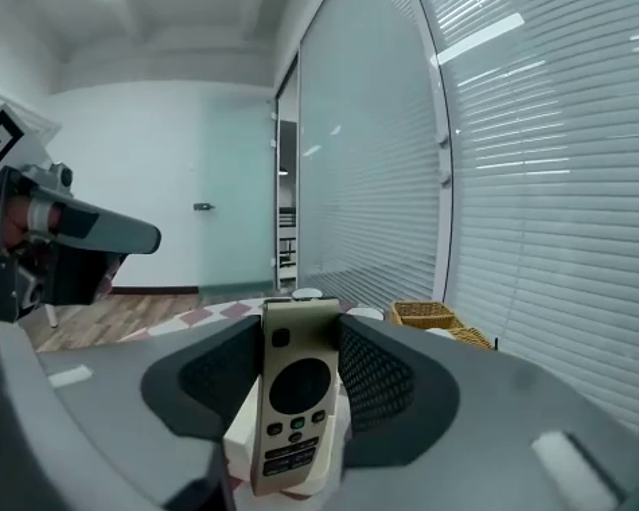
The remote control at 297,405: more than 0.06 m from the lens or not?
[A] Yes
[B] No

[A] Yes

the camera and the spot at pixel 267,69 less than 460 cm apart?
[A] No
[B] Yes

[B] Yes

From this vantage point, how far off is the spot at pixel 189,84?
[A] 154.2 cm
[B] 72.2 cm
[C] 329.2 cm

[A] 154.2 cm

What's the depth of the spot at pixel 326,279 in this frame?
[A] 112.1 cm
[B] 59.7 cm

[A] 112.1 cm

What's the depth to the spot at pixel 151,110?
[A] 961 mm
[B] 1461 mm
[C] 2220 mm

[B] 1461 mm

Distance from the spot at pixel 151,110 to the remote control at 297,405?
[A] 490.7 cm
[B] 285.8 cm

[B] 285.8 cm

